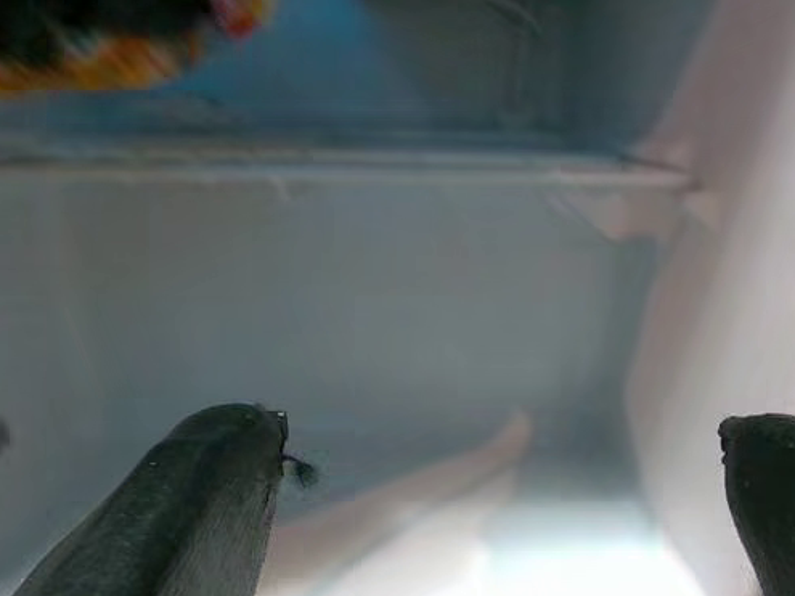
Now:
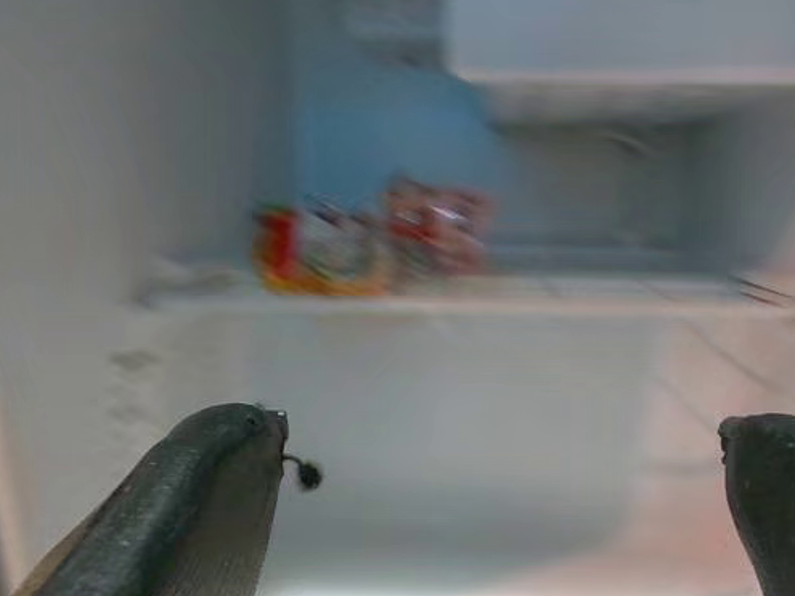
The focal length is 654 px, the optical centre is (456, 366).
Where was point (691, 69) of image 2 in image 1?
out of view
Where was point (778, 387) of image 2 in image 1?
[665, 265]
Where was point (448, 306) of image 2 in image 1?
[315, 178]
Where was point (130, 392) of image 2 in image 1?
out of view
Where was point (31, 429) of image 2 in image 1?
out of view
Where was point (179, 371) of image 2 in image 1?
out of view
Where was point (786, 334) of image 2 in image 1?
[674, 208]
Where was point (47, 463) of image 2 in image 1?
out of view
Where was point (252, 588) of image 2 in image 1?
on the gripper
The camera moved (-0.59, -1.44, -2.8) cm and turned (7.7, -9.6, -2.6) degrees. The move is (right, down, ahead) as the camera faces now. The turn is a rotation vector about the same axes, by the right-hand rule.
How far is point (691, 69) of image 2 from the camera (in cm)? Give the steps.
Match in image 1: out of view, so can't triangulate
Estimated depth ≈ 28.3 cm
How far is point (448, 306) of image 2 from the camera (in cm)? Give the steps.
Match in image 1: (315, 178)
Lens distortion: small
Without the rotation = (315, 178) rotated by (-7.7, 9.6, 2.6) degrees = (435, 270)
Parallax in y = 270 − 306 = -36 px
Pixels from centre = 270 − 366 = -96 px
Depth = (focal length × move down − pixels from centre × move ahead) / parallax = (654 × (-1.44) − (-96) × (-2.8)) / (-36) = (-941.76 − 268.8) / (-36) = -1210.56 / (-36) = 33.6 cm
